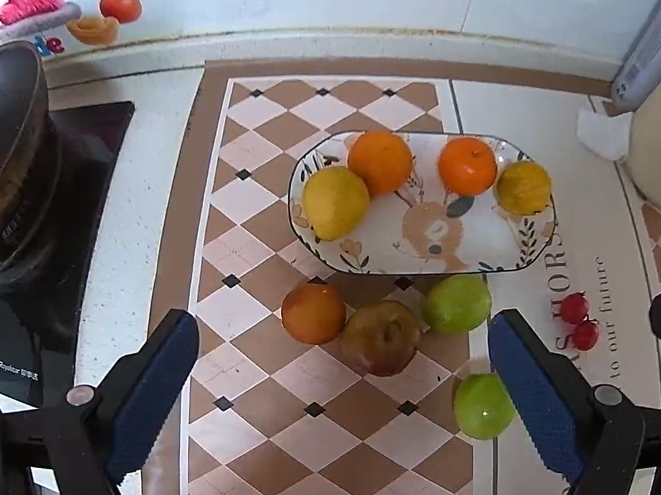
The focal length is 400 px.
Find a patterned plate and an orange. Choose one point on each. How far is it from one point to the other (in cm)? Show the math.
Patterned plate: pixel (415, 230), depth: about 38.9 cm
Orange: pixel (379, 157), depth: about 36.9 cm
Offset across the image: about 8.0 cm
Depth offset = 38.9 - 36.9 = 2.0 cm
Distance = sqrt(offset across the image^2 + depth offset^2) = sqrt(8.0^2 + 2.0^2) = 8.2 cm
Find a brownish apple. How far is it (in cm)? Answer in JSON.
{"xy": [383, 332], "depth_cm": 29.8}
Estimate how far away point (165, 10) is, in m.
0.429
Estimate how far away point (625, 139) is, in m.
0.418
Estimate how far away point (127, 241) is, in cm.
38.7
